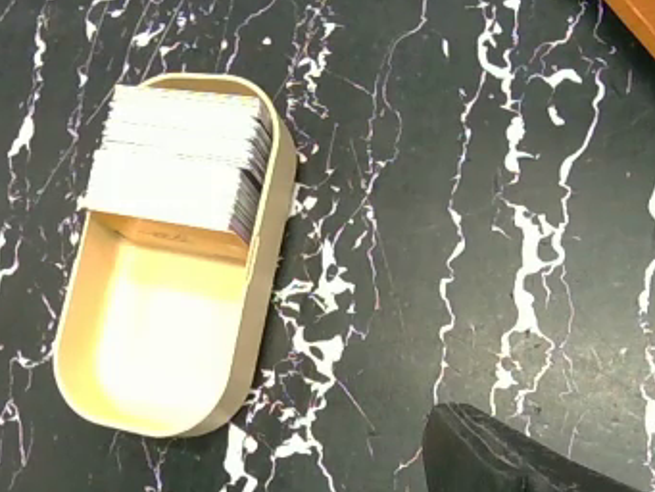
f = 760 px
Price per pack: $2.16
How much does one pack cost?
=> One pack costs $2.16.
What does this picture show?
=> A pale yellow rounded container partly filled with thin white items sits on a black surface with white marble-like veins.
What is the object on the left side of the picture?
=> It is a pale yellow container with rounded ends, holding a stack of thin white items.
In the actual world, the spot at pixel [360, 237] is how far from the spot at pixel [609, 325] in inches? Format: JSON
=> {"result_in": 5.0}
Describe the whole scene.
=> A black surface with white marbled veins fills most of the view, and a pale yellow container with rounded ends rests on the left. Thin white items are packed together in the far part of the container, while the near part is empty. A dark object pokes in at the bottom edge, and an orange-brown corner shows at the top right.
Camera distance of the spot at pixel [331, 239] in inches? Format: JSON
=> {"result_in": 16.0}
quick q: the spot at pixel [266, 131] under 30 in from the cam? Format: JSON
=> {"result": true}
